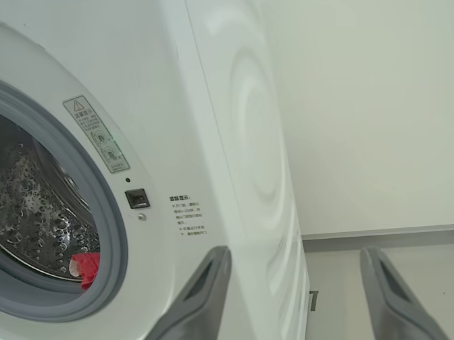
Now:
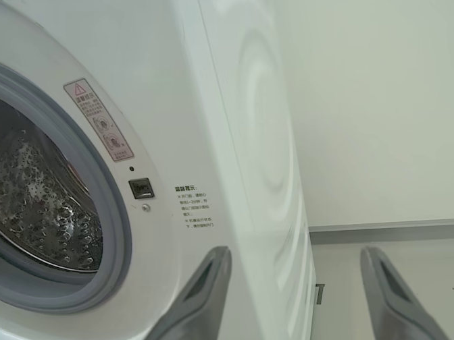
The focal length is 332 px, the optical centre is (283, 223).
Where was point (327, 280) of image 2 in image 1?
[320, 287]
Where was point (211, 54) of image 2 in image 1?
[202, 72]
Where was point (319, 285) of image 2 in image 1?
[313, 292]
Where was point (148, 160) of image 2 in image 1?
[143, 172]
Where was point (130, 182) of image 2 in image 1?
[126, 193]
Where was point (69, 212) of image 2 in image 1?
[66, 223]
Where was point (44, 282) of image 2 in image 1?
[41, 291]
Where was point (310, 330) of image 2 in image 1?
[304, 337]
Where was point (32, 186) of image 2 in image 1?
[28, 198]
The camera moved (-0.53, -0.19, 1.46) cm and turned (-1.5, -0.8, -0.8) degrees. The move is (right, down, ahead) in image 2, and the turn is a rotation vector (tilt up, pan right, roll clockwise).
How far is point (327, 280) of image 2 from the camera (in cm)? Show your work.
Match in image 1: (320, 287)
Lens distortion: small
Without the rotation = (320, 287) rotated by (1.5, 0.8, 0.8) degrees = (324, 279)
Shift in x = 324 − 327 = -3 px, too small to triangulate
Estimated depth ≈ 83.2 cm
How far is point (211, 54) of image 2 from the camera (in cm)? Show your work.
Match in image 1: (202, 72)
Lens distortion: small
Without the rotation = (202, 72) rotated by (1.5, 0.8, 0.8) degrees = (208, 61)
Shift in y = 61 − 54 = 7 px, too small to triangulate
Estimated depth ≈ 26.9 cm
